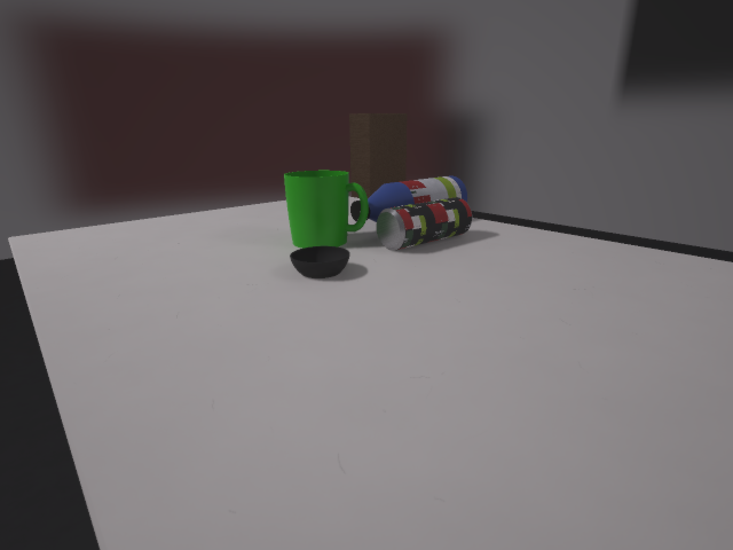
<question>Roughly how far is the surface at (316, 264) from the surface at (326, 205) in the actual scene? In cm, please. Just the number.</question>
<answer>12.7</answer>
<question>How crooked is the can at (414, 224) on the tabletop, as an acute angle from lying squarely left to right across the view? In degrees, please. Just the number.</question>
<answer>38</answer>
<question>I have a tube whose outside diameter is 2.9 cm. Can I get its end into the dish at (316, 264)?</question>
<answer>yes</answer>
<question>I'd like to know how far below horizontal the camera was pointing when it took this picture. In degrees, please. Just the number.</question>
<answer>19</answer>
